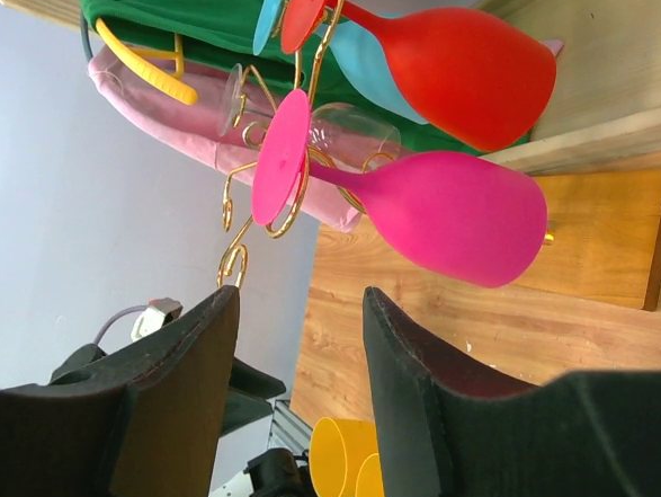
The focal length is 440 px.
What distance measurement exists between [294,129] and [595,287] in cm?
33.1

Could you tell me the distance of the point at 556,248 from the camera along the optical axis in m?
0.444

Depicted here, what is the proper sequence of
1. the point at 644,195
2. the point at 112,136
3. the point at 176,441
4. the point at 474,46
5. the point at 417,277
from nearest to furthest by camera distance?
the point at 176,441, the point at 474,46, the point at 644,195, the point at 417,277, the point at 112,136

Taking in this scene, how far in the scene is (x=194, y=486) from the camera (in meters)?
0.098

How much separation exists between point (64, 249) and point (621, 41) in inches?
35.47

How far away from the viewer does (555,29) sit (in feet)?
1.660

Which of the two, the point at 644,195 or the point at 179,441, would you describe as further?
the point at 644,195

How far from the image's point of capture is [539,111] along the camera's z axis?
28.4 centimetres

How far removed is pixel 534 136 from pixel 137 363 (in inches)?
20.72

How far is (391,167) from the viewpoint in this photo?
267 millimetres

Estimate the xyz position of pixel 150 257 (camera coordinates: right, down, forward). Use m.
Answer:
(-0.368, 0.018, 0.883)

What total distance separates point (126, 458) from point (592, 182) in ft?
1.528

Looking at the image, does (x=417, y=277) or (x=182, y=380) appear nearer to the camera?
(x=182, y=380)

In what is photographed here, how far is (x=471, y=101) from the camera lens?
0.277m

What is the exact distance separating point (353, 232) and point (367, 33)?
0.521 metres

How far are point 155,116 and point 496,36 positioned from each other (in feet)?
0.999

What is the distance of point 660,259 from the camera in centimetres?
36.9

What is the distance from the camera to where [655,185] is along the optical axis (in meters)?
0.373

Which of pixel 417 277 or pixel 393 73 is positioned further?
pixel 417 277

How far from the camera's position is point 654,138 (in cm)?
37.1

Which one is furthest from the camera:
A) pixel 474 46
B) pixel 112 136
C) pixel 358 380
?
pixel 112 136

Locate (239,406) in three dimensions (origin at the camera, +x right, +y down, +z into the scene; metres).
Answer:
(-0.098, 0.169, 0.468)

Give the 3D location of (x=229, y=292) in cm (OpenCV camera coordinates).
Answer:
(-3.2, 1.4, 13.8)
